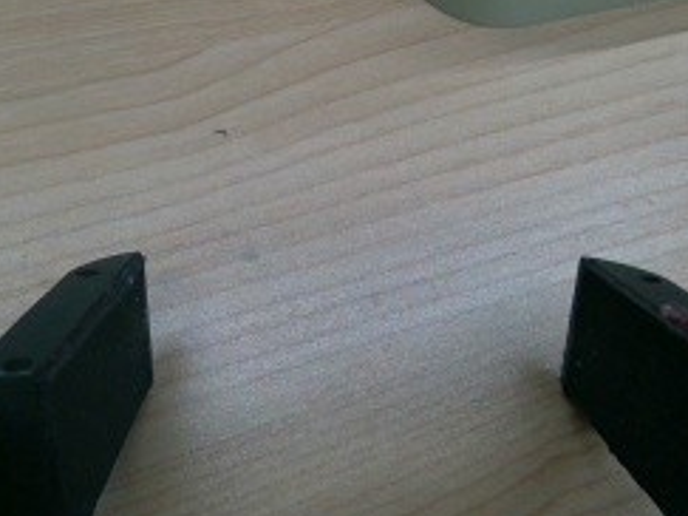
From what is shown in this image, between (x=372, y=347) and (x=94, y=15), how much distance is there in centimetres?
10.5

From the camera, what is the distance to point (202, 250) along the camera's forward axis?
115mm

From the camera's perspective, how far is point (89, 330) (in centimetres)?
6.9

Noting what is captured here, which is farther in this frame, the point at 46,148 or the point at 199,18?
the point at 199,18

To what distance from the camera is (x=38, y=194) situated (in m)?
0.119

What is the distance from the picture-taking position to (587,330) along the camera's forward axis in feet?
0.290

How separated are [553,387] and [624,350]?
28 millimetres

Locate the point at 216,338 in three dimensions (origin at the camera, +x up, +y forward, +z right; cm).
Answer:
(-1.4, 10.7, -2.3)

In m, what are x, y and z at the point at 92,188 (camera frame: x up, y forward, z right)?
(0.014, 0.120, -0.051)

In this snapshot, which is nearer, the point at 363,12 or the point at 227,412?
the point at 227,412

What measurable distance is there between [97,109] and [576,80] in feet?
0.351

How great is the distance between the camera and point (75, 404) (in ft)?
0.215

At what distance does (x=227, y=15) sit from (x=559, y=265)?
9.5 cm

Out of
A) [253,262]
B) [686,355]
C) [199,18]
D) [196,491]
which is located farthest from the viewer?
[199,18]

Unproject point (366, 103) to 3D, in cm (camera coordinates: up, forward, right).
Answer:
(3.4, 13.6, 0.5)

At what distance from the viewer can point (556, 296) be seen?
0.116 m

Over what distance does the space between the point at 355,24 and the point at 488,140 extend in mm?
44

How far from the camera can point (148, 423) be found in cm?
9.9

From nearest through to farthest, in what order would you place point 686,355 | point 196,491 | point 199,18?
point 686,355, point 196,491, point 199,18

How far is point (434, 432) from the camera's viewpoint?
0.334 ft

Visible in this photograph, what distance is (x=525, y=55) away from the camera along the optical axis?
146mm

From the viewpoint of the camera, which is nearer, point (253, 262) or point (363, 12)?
point (253, 262)
